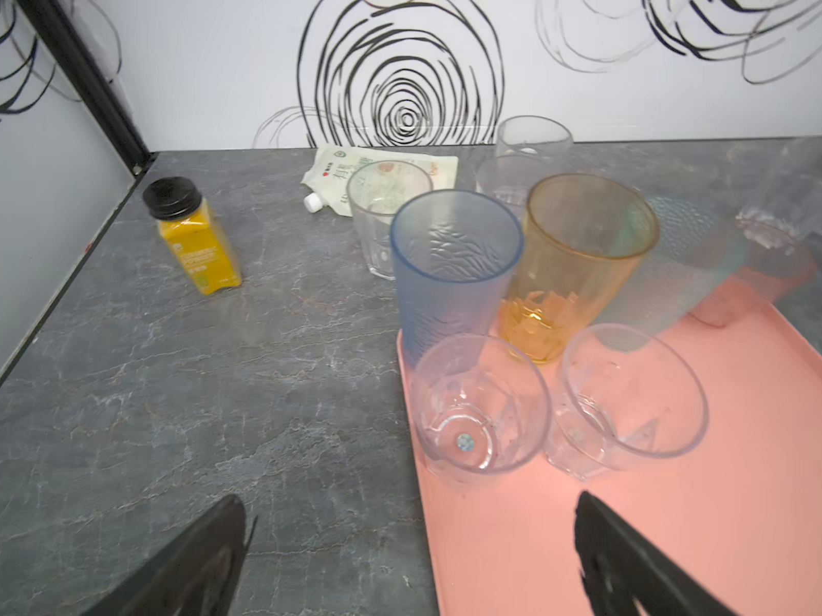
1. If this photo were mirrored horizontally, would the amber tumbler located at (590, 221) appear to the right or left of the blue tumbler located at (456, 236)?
left
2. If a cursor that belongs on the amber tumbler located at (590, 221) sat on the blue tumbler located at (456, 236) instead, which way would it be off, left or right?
left
